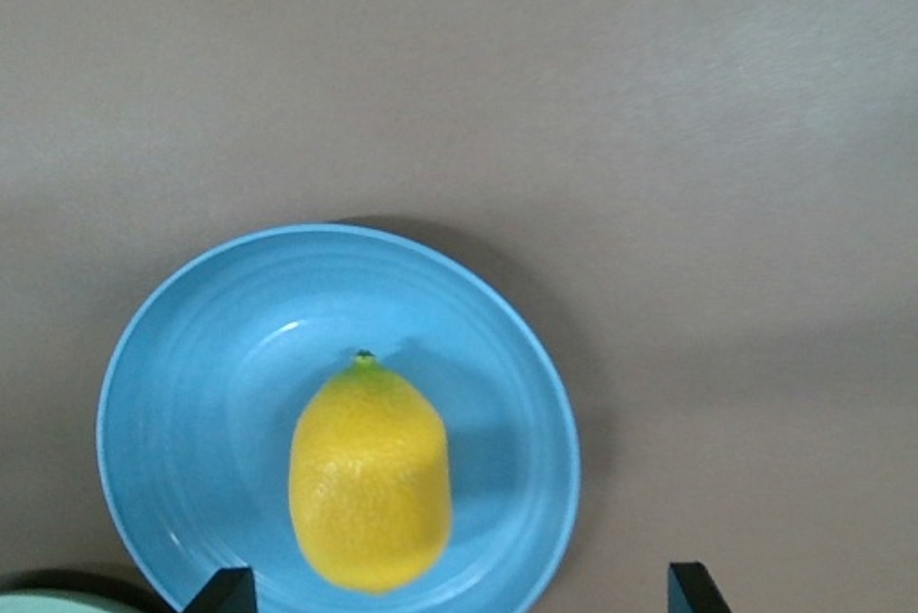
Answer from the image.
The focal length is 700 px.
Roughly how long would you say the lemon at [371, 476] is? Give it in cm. 8.9 cm
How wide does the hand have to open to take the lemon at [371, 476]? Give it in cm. 5.7 cm
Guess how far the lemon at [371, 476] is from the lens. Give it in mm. 241 mm
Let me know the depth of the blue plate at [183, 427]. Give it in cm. 29.4 cm
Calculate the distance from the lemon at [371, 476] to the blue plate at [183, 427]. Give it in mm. 105 mm
